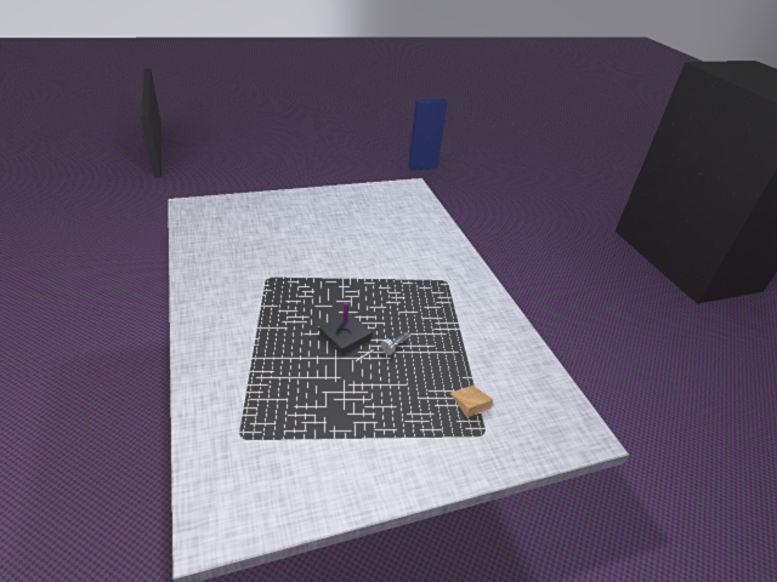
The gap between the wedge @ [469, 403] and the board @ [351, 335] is 7.2 inches.
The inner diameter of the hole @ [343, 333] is 1.2 inches.
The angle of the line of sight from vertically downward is 51°.
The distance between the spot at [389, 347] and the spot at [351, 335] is 3.0 inches.
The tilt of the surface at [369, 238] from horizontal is 0°.
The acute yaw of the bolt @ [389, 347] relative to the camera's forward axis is 42°.
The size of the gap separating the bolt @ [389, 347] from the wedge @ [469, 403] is 5.0 inches.
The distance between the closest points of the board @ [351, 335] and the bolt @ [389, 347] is 1.2 inches.
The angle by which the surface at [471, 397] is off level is 24°.
